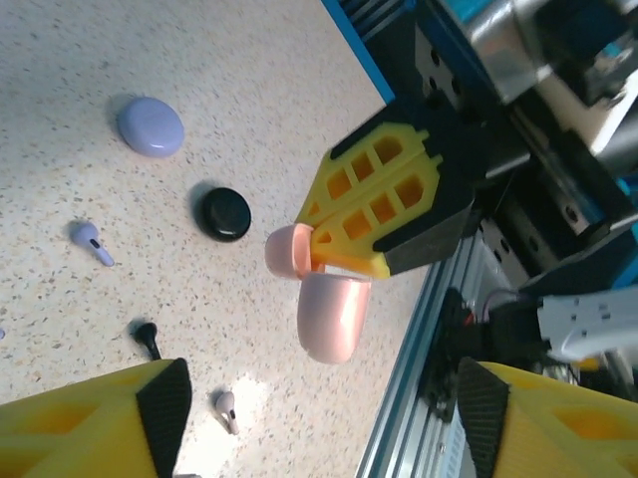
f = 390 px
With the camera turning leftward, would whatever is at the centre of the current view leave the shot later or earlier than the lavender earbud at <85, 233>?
Earlier
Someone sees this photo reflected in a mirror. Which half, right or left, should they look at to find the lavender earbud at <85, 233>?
Right
